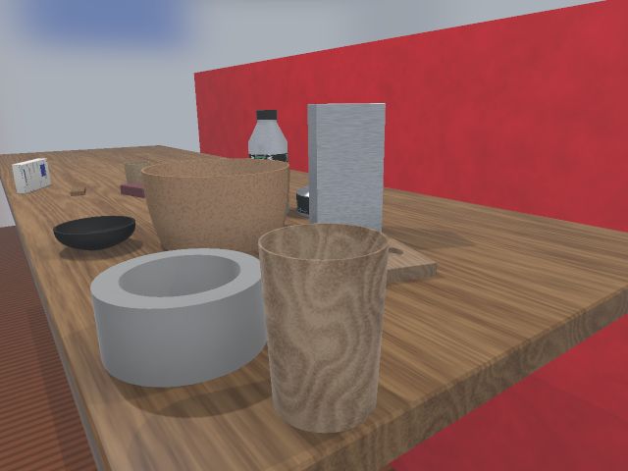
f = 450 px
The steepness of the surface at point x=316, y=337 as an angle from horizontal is 87 degrees.
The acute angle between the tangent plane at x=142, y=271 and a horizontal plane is 90 degrees.
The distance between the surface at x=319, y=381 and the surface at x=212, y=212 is 28cm.
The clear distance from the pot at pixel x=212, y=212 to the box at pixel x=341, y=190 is 3cm.
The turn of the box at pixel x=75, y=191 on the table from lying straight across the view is 67 degrees.
